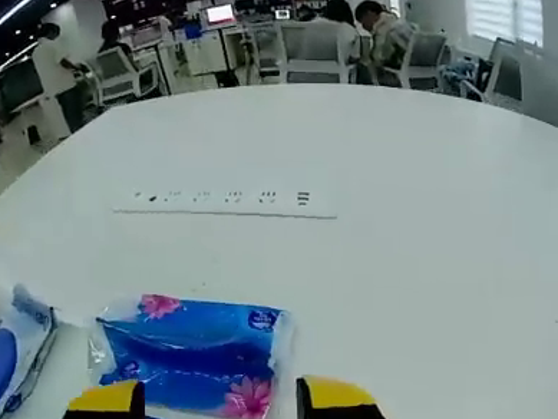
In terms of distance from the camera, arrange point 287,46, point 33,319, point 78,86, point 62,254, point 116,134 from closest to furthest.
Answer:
point 33,319 < point 62,254 < point 116,134 < point 287,46 < point 78,86

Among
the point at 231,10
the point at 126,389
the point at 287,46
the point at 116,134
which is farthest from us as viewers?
the point at 231,10

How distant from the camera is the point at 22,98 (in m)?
3.691

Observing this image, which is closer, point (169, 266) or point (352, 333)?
point (352, 333)

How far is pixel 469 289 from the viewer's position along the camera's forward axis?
0.235 m

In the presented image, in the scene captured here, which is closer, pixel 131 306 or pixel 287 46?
pixel 131 306

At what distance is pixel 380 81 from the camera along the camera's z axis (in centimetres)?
207.8

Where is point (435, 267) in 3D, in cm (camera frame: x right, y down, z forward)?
(15.2, 4.8, 25.9)

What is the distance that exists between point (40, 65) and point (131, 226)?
354.2 centimetres

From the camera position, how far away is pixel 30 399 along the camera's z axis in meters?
0.152

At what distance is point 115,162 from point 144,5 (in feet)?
10.691

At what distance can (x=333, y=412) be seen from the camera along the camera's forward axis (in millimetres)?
77

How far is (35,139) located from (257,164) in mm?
5005

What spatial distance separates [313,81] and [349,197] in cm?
189.3

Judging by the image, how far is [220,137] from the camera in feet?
1.773

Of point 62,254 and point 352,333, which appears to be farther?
point 62,254

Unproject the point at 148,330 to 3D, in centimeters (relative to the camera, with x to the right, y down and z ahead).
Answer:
(-8.9, 8.3, 18.3)

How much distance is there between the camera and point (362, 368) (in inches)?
7.42

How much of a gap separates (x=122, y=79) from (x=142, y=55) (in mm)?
809

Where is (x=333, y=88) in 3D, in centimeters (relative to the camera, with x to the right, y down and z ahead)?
(15.8, -33.1, 77.6)

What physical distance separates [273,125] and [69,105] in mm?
3471

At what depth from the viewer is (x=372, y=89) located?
0.768 metres

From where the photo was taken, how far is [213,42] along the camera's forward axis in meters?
3.954
